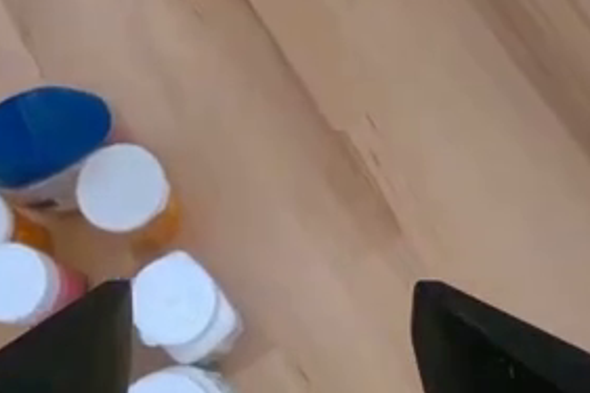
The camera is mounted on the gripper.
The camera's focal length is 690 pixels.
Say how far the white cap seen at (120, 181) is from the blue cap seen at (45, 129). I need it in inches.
About 1.8 in.
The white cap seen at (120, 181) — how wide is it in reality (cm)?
About 4.6 cm.
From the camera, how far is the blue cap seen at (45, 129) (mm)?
About 338 mm.
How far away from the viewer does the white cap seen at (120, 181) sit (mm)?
About 342 mm.
